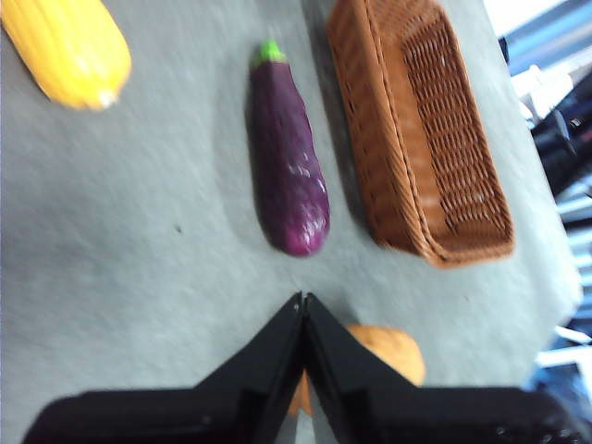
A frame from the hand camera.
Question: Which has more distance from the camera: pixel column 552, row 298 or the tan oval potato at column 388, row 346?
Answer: pixel column 552, row 298

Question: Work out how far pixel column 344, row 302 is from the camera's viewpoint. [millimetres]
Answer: Somewhere near 321 millimetres.

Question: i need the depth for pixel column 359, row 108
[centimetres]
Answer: Its depth is about 36.6 centimetres.

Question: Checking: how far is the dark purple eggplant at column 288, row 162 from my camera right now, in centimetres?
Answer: Approximately 27.0 centimetres.

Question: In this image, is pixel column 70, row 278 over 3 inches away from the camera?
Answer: Yes

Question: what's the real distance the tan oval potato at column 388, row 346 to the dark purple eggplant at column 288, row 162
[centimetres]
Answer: Best guess: 13.0 centimetres.

